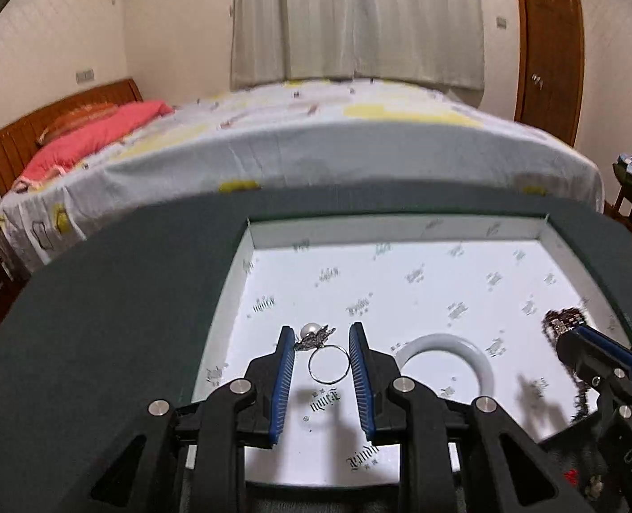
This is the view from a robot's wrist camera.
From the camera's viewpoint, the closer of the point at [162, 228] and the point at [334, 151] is the point at [162, 228].
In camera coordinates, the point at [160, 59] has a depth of 1341 mm.
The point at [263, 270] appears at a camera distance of 239 mm.
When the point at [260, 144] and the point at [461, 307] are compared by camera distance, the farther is the point at [260, 144].
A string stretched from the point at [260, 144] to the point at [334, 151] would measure 123 mm.
